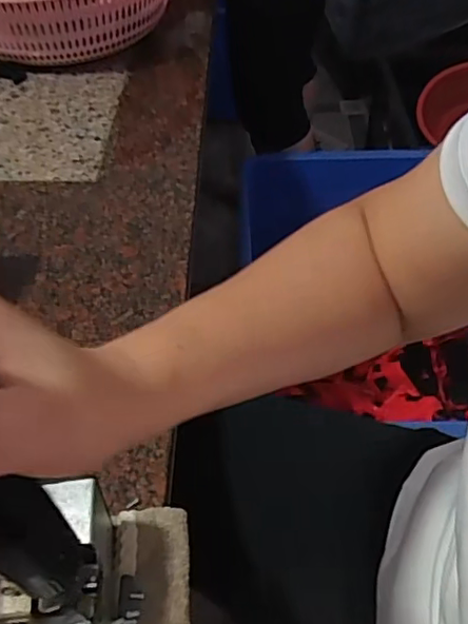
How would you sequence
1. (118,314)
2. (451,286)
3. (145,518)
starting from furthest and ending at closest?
(118,314), (145,518), (451,286)

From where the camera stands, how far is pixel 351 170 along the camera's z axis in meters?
1.125

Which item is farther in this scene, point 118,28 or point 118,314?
point 118,28

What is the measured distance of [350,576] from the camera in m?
0.467

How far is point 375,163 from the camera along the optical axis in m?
1.134

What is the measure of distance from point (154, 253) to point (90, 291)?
76mm

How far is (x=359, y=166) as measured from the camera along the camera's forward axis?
112.7 cm

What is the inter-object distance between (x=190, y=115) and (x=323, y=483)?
1.639 ft

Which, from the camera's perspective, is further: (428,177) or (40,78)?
(40,78)

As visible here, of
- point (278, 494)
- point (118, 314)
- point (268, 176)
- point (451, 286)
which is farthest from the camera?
point (268, 176)

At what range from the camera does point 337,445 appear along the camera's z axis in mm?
489

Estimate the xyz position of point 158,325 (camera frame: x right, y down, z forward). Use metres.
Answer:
(-0.034, 0.006, 0.273)

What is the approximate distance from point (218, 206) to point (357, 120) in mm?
705

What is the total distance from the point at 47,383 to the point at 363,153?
104.1cm

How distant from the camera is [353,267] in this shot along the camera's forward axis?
33.0cm

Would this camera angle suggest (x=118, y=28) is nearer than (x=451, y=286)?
No

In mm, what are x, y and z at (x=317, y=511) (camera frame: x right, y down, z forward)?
(65, 154, 474)

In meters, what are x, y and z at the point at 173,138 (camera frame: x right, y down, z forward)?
(-0.074, -0.213, 0.734)

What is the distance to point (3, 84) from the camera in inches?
32.05

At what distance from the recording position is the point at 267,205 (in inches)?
43.42

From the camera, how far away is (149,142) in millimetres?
726

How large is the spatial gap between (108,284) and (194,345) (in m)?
0.325

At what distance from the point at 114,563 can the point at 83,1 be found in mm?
658
